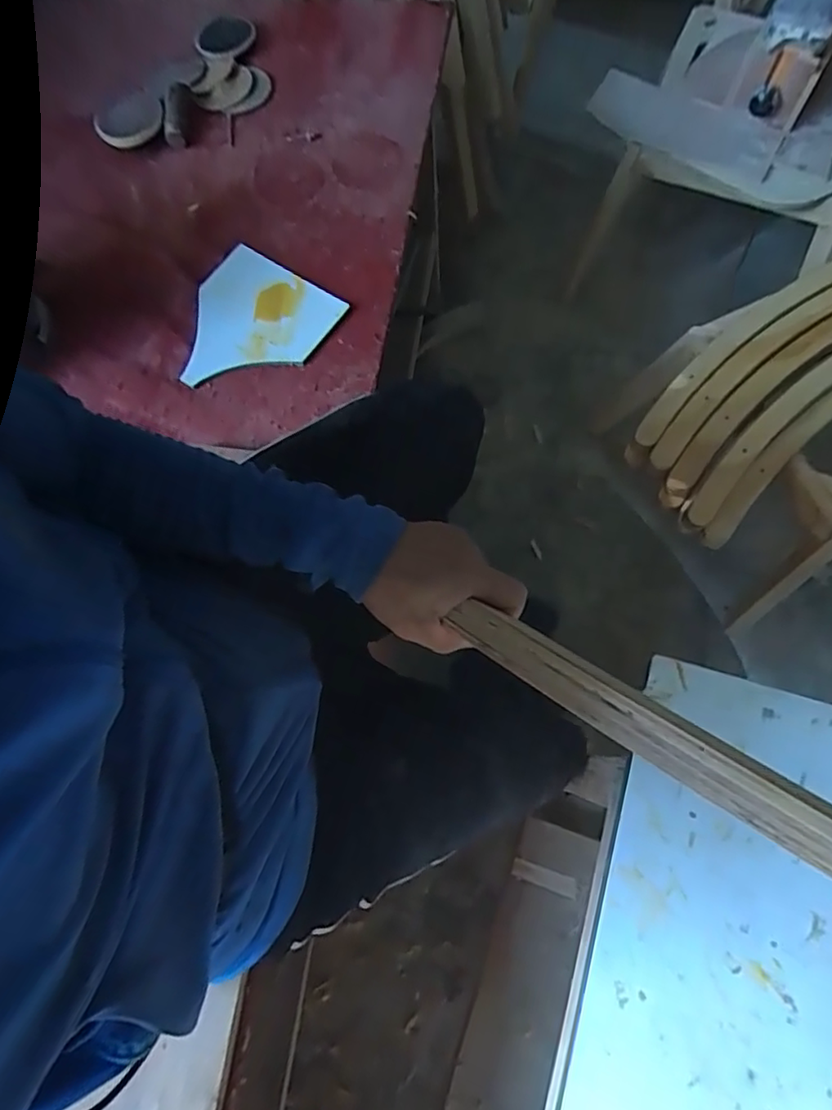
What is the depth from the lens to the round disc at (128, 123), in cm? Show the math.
Opposite edges: (101, 139), (161, 101)
Actual span across the line of sight: about 10.0 cm
Apparent span = sqrt((161 - 101)^2 + (139 - 101)^2) = 71 px
Focal length: about 600 px
Distance = focal length * actual span / apparent span = 600 * 10.0 / 71 = 84.5 cm
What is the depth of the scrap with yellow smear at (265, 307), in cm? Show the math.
Opposite edges: (262, 254), (186, 386)
Actual span across the line of sight: about 19.0 cm
Apparent span = sqrt((262 - 186)^2 + (386 - 254)^2) = 152 px
Distance = focal length * actual span / apparent span = 600 * 19.0 / 152 = 75.0 cm
